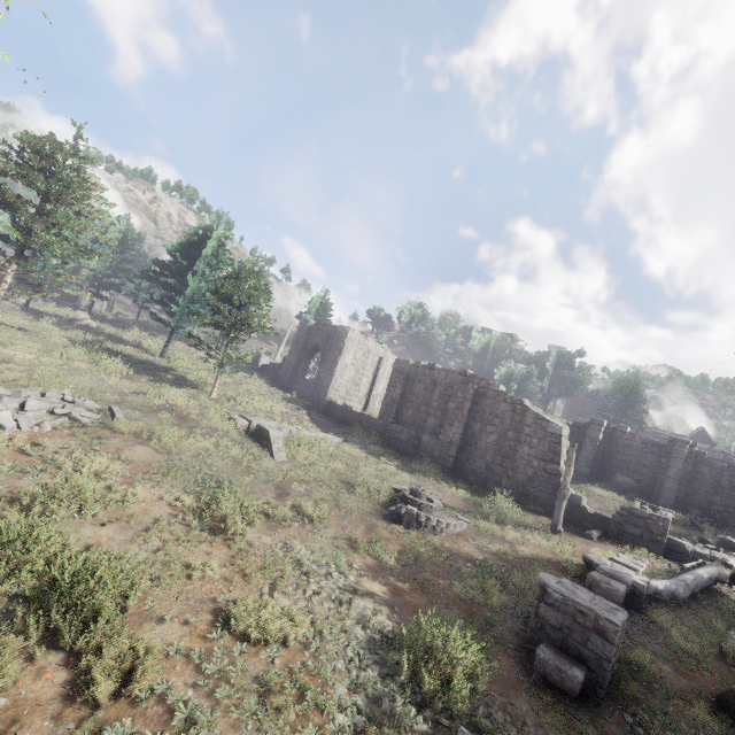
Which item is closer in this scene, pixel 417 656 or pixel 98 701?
pixel 98 701

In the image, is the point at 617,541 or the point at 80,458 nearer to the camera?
the point at 80,458

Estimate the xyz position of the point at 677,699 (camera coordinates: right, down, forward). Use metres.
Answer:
(6.14, 6.59, 7.29)

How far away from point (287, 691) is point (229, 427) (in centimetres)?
1160

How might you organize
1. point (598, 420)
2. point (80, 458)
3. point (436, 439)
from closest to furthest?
1. point (80, 458)
2. point (436, 439)
3. point (598, 420)

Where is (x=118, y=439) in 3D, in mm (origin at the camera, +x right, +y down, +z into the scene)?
(-8018, 2315, 11852)

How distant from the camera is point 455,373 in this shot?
22328mm

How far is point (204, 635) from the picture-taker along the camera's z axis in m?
6.25

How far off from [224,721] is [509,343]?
61462mm

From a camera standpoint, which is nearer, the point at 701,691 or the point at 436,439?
the point at 701,691

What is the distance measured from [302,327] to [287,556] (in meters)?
23.9

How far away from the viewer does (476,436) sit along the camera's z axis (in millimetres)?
20422

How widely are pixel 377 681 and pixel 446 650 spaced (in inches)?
58.3

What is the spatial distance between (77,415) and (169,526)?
5932 mm

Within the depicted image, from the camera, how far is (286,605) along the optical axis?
7.28 m

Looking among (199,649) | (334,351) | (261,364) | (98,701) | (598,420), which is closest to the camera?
(98,701)

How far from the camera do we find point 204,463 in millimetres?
12391

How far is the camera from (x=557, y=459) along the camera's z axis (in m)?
17.5

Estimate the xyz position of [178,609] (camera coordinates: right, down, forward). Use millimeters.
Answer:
(-3472, 4443, 6754)

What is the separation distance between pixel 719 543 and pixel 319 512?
53.3 feet

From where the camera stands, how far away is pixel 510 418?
63.9 feet

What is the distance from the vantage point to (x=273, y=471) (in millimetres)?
14031

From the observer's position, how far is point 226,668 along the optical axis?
5824 mm
